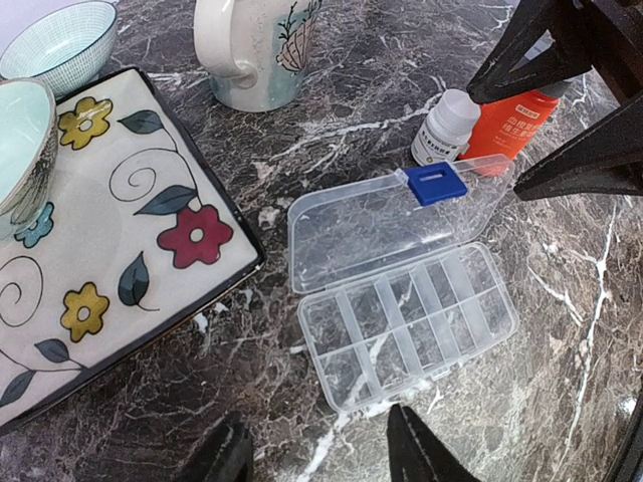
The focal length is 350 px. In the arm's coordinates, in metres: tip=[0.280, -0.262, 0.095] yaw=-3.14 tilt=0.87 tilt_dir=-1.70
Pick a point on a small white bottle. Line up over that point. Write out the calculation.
Small white bottle: at (443, 136)
Going straight down, the gripper lands at: (295, 412)
Gap right in the image ≈ 0.091 m
Gap up in the image ≈ 0.163 m
Image right, in the arm's axes = (cos(yaw), sin(yaw)) = (cos(-3.14), sin(-3.14)) = (-1.000, -0.002)
Image up, in the arm's axes = (-sin(yaw), cos(yaw)) = (0.002, -1.000)
Move = gap right * image right + gap up * image up = 0.091 * (-1.000, -0.002) + 0.163 * (0.002, -1.000) = (-0.091, -0.163) m
Goal = tip + move = (0.280, -0.262) + (-0.091, -0.163) = (0.189, -0.425) m
Length of the move = sqrt((-0.091)^2 + (-0.163)^2) = 0.187 m
Already lined up (within 0.02 m)? 0.187 >= 0.02, so no
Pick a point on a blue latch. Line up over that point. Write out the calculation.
Blue latch: at (434, 183)
Going straight down, the gripper lands at: (295, 412)
Gap right in the image ≈ 0.050 m
Gap up in the image ≈ 0.092 m
Image right, in the arm's axes = (cos(yaw), sin(yaw)) = (cos(-3.14), sin(-3.14)) = (-1.000, -0.002)
Image up, in the arm's axes = (-sin(yaw), cos(yaw)) = (0.002, -1.000)
Move = gap right * image right + gap up * image up = 0.050 * (-1.000, -0.002) + 0.092 * (0.002, -1.000) = (-0.050, -0.092) m
Goal = tip + move = (0.280, -0.262) + (-0.050, -0.092) = (0.230, -0.354) m
Length of the move = sqrt((-0.050)^2 + (-0.092)^2) = 0.105 m
Already lined up (within 0.02 m)? 0.105 >= 0.02, so no
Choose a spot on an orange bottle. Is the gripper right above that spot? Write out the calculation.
Orange bottle: at (509, 123)
Going straight down, the gripper lands at: (295, 412)
Gap right in the image ≈ 0.135 m
Gap up in the image ≈ 0.166 m
Image right, in the arm's axes = (cos(yaw), sin(yaw)) = (cos(-3.14), sin(-3.14)) = (-1.000, -0.002)
Image up, in the arm's axes = (-sin(yaw), cos(yaw)) = (0.002, -1.000)
Move = gap right * image right + gap up * image up = 0.135 * (-1.000, -0.002) + 0.166 * (0.002, -1.000) = (-0.135, -0.166) m
Goal = tip + move = (0.280, -0.262) + (-0.135, -0.166) = (0.145, -0.428) m
Length of the move = sqrt((-0.135)^2 + (-0.166)^2) = 0.214 m
Lined up (within 0.02 m)? 0.214 >= 0.02, so no
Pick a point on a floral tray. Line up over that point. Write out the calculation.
Floral tray: at (139, 238)
Going straight down, the gripper lands at: (295, 412)
Gap right in the image ≈ -0.095 m
Gap up in the image ≈ 0.092 m
Image right, in the arm's axes = (cos(yaw), sin(yaw)) = (cos(-3.14), sin(-3.14)) = (-1.000, -0.002)
Image up, in the arm's axes = (-sin(yaw), cos(yaw)) = (0.002, -1.000)
Move = gap right * image right + gap up * image up = -0.095 * (-1.000, -0.002) + 0.092 * (0.002, -1.000) = (0.095, -0.092) m
Goal = tip + move = (0.280, -0.262) + (0.095, -0.092) = (0.375, -0.354) m
Length of the move = sqrt(0.095^2 + (-0.092)^2) = 0.132 m
Already lined up (within 0.02 m)? 0.132 >= 0.02, so no
